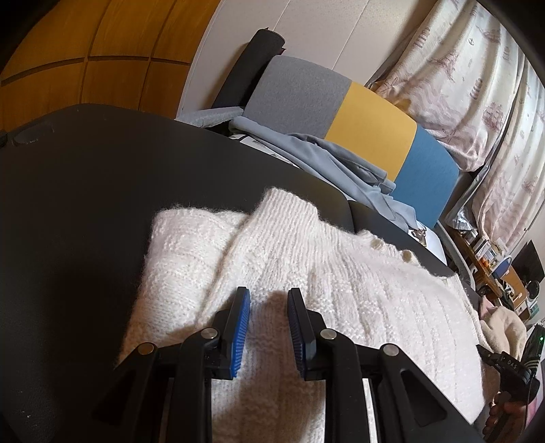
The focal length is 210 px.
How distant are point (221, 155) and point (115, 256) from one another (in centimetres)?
24.5

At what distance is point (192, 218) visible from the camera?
0.453 feet

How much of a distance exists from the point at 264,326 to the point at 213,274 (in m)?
0.042

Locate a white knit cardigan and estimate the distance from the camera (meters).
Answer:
[340,290], 0.143 meters

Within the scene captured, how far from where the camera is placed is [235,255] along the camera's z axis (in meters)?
0.135

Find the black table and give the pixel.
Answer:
[85,204]

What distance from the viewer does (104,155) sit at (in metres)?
0.216

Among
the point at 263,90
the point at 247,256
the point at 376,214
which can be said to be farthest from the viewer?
the point at 263,90

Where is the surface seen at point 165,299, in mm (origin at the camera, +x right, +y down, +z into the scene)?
(-53, 32, 96)

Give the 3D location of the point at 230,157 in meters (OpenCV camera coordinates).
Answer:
(-0.062, -0.133, 0.330)

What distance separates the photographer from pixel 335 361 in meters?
0.060

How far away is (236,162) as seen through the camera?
32.0 centimetres

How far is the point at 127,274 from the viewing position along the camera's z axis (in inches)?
4.95

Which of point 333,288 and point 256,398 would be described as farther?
point 333,288

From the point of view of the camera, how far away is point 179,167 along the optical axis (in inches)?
9.95

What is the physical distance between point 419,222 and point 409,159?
0.989 ft

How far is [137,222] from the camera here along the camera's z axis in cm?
16.2

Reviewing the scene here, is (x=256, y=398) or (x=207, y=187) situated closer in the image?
(x=256, y=398)

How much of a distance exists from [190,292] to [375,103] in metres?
1.030

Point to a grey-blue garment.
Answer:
(324, 159)
